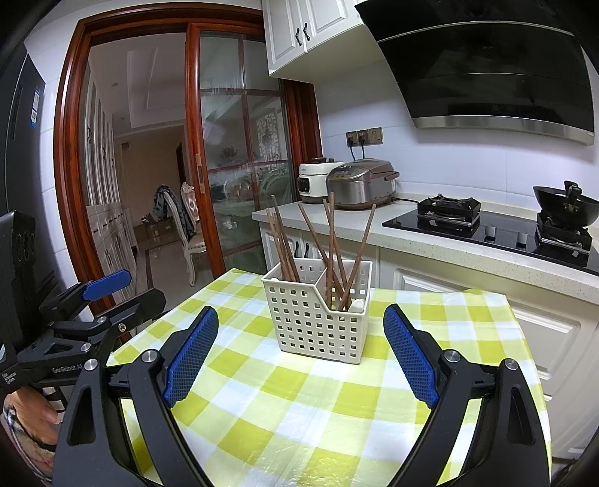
Input: Tell me how far into the scene the spot at pixel (411,166) sits, measured from the camera. Use millimetres. Roughly is fine. Number only.
Output: 1046
Input: Tell me how far into the scene the spot at pixel (226,127) sits, measured from the camera. Use millimetres. Roughly is fine. Number only.
Output: 1199
Input: Tell me how far into the scene the spot at pixel (331,121) sits, measured from the camera. Use millimetres. Roughly is fine. Number only.
Output: 1352
Input: Tell me how far into the scene the spot at pixel (385,236) sits, measured from the camera. Use millimetres. Roughly is fine. Number only.
Output: 626
Input: Tell me how far into the scene the spot at pixel (299,271) sits, measured from the camera. Use millimetres. Roughly is fine. Number only.
Output: 393
Input: Tell me how far into the scene the spot at pixel (166,86) sits, measured from the camera. Use millimetres. Roughly is fine. Number only.
Output: 2650
